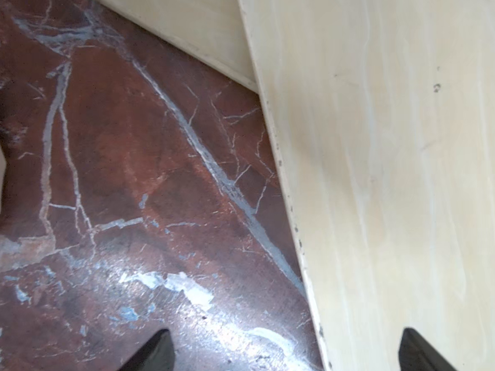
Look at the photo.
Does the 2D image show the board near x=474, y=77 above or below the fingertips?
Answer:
Above
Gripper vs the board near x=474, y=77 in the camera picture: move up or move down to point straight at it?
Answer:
Up
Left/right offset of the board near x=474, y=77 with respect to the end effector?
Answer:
0.098m right
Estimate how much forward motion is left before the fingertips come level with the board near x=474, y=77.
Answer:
~0.091m
